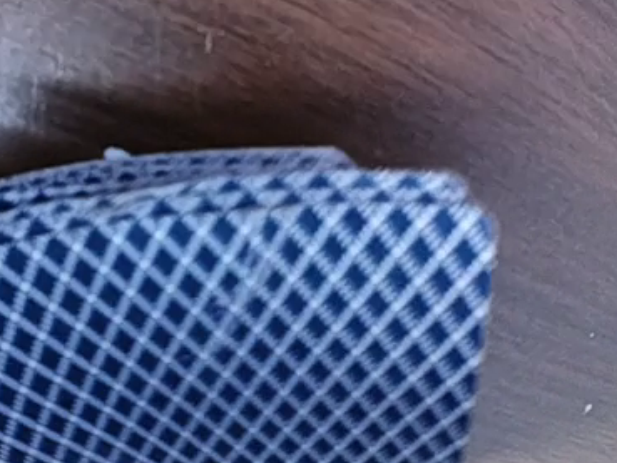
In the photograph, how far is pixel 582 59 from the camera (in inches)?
2.86

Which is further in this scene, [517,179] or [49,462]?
[517,179]

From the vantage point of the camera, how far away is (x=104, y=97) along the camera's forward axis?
0.066 meters

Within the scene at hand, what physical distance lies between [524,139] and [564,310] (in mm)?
34

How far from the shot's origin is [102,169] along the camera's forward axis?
0.206 ft

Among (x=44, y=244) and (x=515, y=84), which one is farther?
(x=515, y=84)

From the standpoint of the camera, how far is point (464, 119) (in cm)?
7.4

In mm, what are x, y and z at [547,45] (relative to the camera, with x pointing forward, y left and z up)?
(71, -34, 25)

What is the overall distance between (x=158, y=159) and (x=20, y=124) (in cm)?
1.9

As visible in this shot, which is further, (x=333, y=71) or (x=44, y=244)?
(x=333, y=71)

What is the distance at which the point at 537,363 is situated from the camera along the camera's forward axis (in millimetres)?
98

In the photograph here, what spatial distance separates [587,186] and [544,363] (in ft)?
0.116

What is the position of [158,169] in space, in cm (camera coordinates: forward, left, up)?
(6.1, 1.7, 0.7)

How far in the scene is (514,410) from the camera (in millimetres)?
103

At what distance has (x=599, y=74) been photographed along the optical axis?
0.243ft

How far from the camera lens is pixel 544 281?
8.9 centimetres

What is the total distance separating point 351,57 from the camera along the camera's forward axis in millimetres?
69

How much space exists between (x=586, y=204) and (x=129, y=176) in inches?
2.70

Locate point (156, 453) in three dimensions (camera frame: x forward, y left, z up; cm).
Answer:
(6.0, 1.7, -2.6)
